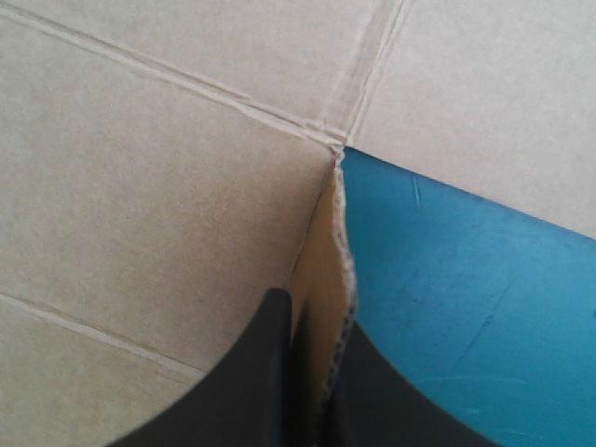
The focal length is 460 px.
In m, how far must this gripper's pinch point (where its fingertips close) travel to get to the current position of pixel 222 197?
0.06

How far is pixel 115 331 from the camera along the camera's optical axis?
0.17 meters

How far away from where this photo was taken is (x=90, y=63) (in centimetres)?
15.3

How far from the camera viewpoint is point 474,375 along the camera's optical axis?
0.17 metres

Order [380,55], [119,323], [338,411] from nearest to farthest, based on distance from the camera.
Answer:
[338,411], [380,55], [119,323]

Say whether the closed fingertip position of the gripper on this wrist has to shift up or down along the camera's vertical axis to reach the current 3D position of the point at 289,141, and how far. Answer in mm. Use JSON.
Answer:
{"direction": "up", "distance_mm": 52}

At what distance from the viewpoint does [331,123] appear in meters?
0.15

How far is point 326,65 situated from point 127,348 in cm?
12.7

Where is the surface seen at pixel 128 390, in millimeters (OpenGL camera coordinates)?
(-66, -73, -180)

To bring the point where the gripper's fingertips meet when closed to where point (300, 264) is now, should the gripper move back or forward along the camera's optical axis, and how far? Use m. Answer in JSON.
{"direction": "forward", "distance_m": 0.033}

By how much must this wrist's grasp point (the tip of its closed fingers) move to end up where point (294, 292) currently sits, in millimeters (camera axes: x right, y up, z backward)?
(-2, 3, -24)

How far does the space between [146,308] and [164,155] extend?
0.190 ft

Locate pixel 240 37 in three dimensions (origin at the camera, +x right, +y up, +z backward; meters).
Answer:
(-0.018, 0.052, -0.147)

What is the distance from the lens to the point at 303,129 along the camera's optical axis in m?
0.15

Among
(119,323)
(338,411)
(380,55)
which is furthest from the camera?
(119,323)

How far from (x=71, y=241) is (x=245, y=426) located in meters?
0.13

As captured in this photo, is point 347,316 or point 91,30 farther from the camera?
point 91,30

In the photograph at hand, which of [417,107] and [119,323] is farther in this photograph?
[119,323]

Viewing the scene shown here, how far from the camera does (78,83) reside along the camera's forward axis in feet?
0.51

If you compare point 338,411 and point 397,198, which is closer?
point 338,411

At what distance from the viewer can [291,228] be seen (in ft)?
0.53

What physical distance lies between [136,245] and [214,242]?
29 mm

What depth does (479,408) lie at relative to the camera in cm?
17.0

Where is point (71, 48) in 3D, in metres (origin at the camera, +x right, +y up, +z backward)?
(-0.074, 0.050, -0.152)

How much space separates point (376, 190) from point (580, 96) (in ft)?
0.22

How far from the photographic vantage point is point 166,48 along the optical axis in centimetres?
15.0

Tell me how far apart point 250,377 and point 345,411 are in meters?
0.02
